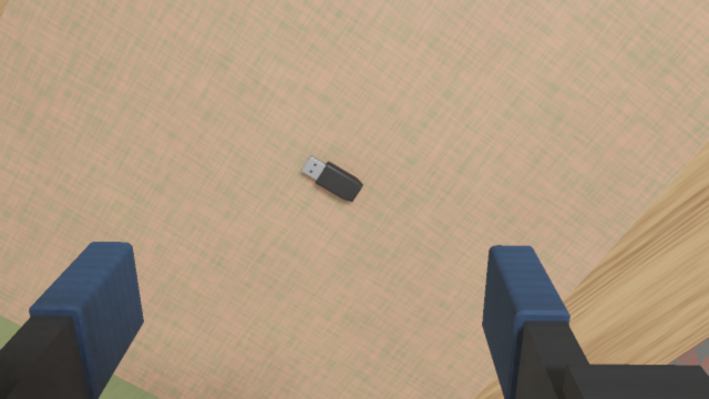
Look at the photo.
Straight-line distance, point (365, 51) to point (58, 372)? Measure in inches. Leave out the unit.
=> 12.8
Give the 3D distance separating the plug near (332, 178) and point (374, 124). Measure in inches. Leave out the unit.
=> 1.8
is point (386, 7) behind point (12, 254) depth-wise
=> No
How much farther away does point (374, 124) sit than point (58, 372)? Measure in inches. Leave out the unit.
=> 12.5
